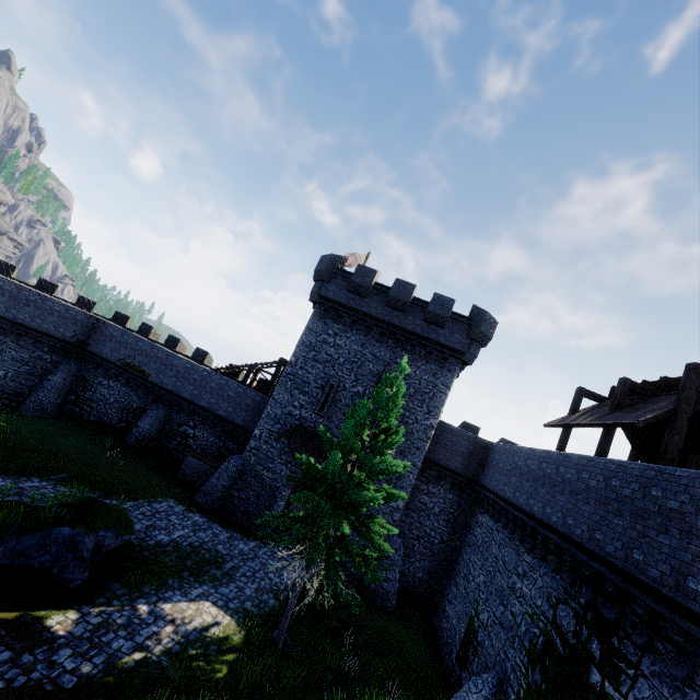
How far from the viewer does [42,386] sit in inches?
1015

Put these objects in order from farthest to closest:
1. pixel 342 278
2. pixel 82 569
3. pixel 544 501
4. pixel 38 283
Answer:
pixel 38 283 > pixel 342 278 > pixel 544 501 > pixel 82 569

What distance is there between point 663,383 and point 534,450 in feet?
17.4

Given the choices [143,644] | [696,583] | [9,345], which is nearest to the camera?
[696,583]

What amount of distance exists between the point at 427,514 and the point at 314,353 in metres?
12.4

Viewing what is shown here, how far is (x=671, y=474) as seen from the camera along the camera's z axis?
7957 mm

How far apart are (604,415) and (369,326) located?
1271 centimetres

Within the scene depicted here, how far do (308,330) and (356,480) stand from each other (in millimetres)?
12293

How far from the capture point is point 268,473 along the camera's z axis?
20.8 metres

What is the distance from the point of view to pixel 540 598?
11.5 m

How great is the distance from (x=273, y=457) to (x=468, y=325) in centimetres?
1409

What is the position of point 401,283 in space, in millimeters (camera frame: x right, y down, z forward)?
(3177, -4047, 21406)

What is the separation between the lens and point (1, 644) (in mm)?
8023

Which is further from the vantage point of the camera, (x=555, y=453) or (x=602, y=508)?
(x=555, y=453)

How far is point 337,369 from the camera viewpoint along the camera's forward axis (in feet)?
71.2

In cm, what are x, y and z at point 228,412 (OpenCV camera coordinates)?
(-871, 449, 2500)

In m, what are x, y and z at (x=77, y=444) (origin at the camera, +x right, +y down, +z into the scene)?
(-15.84, 5.49, 20.31)

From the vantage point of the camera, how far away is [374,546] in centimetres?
1202

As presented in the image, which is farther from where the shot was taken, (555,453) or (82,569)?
(555,453)

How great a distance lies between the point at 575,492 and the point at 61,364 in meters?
33.2

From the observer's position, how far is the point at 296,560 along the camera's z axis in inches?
469

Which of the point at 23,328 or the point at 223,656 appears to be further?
the point at 23,328

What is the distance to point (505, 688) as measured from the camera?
1135 cm
